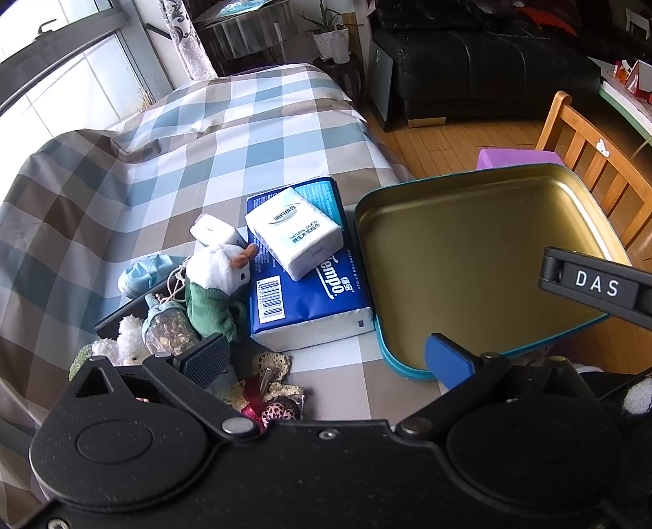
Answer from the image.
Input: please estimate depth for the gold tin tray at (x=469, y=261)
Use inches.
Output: The depth is 11.2 in.
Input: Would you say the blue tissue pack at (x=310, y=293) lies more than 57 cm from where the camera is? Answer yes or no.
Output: no
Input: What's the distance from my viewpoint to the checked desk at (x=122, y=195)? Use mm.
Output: About 449 mm.
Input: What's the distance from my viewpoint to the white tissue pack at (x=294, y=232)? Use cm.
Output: The white tissue pack at (x=294, y=232) sits about 22.9 cm away.
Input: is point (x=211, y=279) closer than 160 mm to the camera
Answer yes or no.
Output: no
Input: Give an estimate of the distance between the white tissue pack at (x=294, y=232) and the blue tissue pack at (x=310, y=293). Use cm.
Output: Looks like 4.8 cm.
